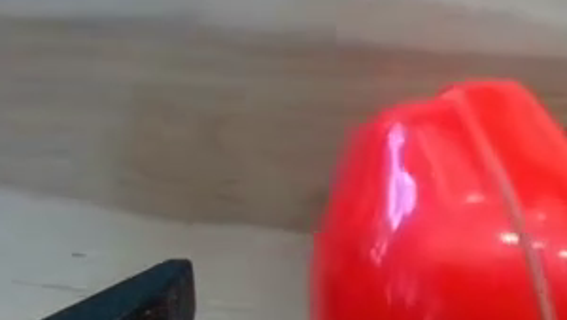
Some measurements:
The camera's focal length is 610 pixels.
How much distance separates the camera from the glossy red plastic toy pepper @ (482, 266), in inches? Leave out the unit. 3.3
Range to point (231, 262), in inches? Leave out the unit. 5.5
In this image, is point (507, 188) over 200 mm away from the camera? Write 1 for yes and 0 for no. 0
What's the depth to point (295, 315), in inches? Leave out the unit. 5.6
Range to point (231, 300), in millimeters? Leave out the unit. 142
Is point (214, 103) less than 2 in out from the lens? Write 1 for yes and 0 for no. 0
